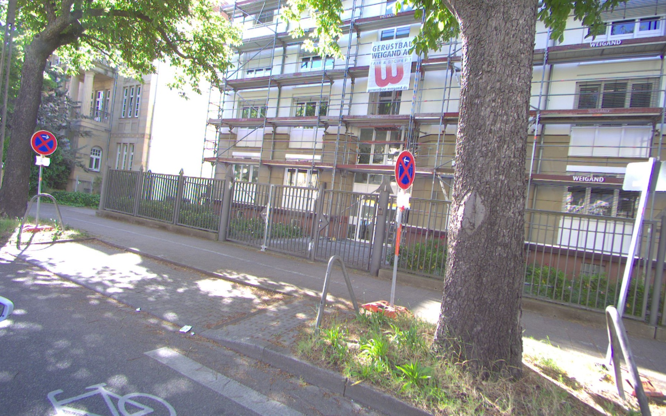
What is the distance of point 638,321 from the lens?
6163 millimetres

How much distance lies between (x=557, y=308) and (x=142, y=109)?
2616cm

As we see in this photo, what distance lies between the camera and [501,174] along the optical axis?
317cm

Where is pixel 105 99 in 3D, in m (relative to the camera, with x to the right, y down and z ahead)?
(-17.74, -8.82, 26.56)

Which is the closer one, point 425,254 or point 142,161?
point 425,254

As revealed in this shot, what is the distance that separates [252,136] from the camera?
18895mm

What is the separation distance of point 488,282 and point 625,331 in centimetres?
488

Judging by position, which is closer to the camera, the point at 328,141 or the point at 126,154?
the point at 328,141

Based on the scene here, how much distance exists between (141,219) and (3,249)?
234 inches

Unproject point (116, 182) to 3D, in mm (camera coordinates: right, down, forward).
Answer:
(-9219, -1409, 14446)

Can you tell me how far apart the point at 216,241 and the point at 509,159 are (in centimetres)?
969

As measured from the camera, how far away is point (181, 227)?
1212cm

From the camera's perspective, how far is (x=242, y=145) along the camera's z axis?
1921 cm

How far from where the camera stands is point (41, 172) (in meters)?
18.2

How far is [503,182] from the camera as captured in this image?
10.4ft

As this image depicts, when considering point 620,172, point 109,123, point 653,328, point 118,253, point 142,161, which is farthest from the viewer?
point 109,123

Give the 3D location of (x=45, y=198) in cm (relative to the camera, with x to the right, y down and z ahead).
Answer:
(-1580, -97, 1871)

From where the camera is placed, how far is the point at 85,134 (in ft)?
75.6

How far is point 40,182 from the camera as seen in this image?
18191 mm

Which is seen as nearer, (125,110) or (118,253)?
(118,253)

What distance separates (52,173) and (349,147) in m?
16.6

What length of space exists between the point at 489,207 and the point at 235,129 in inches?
717

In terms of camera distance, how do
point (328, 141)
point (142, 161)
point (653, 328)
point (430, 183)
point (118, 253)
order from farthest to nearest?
point (142, 161) → point (328, 141) → point (430, 183) → point (118, 253) → point (653, 328)
